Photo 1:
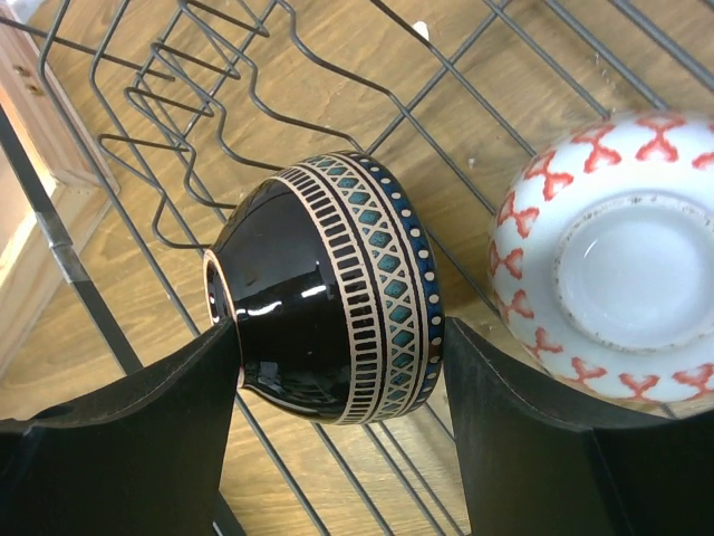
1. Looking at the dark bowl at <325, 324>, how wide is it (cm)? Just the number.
7.2
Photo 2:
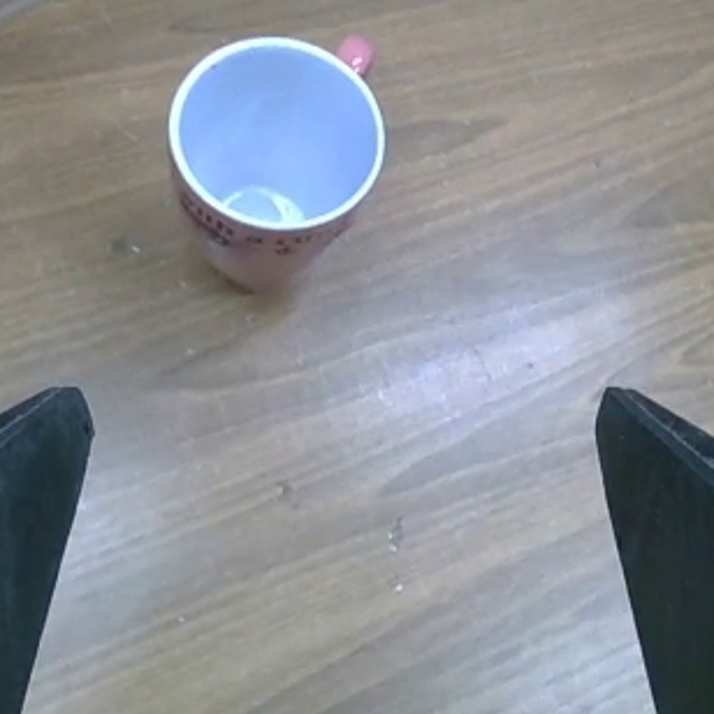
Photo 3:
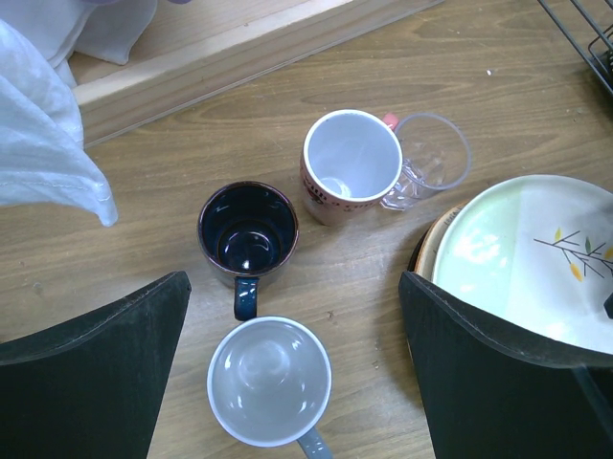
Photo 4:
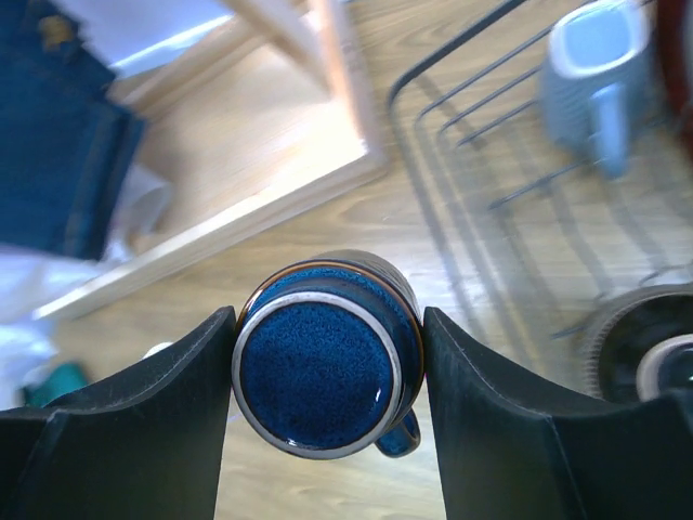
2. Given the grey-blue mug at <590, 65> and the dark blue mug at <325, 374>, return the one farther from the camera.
grey-blue mug
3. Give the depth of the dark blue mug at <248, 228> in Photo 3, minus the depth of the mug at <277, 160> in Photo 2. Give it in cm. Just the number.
-4.8
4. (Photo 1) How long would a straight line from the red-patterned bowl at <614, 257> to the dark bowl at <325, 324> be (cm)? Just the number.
9.2
